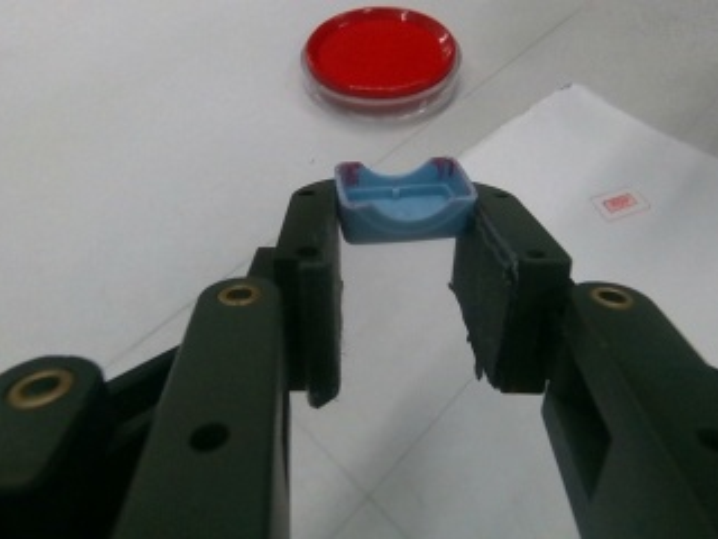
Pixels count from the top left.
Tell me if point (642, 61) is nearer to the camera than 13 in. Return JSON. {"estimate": true}
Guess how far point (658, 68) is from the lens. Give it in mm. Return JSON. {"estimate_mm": 247}
